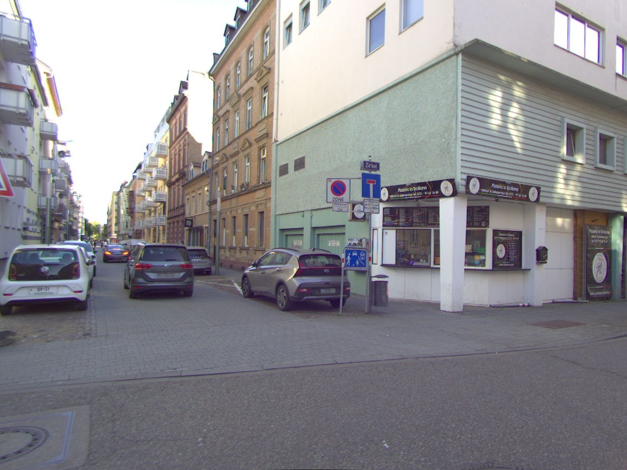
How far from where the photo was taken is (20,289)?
8128mm

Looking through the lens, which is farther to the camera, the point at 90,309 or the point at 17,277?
the point at 90,309

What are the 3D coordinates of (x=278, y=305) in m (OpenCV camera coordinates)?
(-0.84, 1.63, 9.32)

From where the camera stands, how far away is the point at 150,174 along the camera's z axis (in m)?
53.6

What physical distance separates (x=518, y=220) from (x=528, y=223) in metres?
0.27

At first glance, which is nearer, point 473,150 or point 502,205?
point 473,150

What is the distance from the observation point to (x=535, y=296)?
1147 centimetres

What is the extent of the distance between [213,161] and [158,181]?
86.6ft

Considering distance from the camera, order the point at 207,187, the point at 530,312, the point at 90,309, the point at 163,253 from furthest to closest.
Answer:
the point at 207,187
the point at 163,253
the point at 530,312
the point at 90,309

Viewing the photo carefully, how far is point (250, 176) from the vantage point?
71.7ft

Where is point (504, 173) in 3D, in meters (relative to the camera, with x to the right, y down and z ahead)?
(5.14, -1.60, 10.38)

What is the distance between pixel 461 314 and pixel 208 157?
26389 mm

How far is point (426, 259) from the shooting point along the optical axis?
11.5 meters

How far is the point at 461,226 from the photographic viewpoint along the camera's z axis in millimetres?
9832

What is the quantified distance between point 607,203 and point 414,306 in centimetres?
836

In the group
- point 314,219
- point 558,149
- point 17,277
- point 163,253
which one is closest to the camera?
point 17,277

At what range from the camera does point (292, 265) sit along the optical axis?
905cm

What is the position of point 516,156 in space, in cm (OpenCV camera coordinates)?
(560, -207, 1064)

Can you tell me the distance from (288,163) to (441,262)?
9.66 metres

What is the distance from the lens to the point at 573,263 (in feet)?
42.8

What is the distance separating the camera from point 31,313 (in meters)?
8.25

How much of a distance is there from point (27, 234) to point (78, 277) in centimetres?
2228

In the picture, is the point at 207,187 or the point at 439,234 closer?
the point at 439,234
